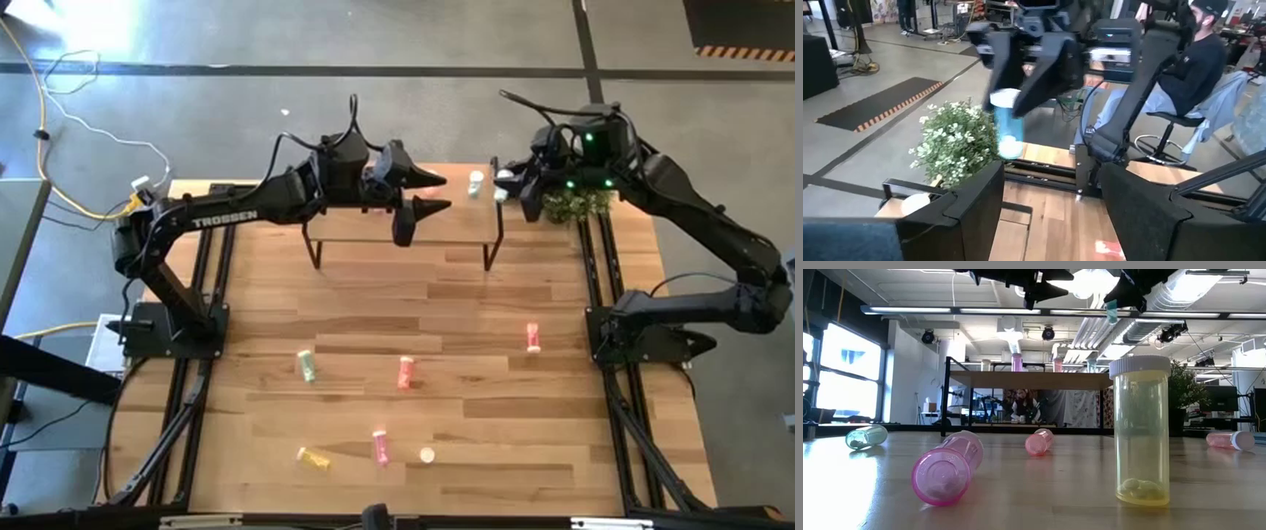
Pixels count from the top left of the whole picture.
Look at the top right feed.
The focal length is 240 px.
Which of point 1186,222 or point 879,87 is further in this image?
point 879,87

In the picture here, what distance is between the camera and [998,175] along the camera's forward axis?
0.297 feet

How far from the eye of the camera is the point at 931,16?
5.143 meters

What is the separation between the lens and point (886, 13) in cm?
520.0

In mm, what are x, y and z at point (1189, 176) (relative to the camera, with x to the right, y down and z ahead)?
(448, 129, 680)

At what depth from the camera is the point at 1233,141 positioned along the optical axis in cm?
268.0

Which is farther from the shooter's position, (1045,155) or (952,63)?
(952,63)

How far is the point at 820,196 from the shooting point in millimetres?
1453

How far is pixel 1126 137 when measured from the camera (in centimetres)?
49.1

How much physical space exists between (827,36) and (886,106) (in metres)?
1.896

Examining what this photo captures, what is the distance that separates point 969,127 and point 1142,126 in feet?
8.245

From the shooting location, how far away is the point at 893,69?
342.1cm

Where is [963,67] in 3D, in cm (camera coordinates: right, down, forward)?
(-117.2, -105.1, 380.9)

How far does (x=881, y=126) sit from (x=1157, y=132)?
2.769m

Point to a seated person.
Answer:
(1208, 59)

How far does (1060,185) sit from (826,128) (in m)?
2.430

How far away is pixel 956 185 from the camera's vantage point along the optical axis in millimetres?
422

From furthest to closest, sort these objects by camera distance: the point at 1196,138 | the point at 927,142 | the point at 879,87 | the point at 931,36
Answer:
the point at 931,36 > the point at 879,87 > the point at 1196,138 > the point at 927,142
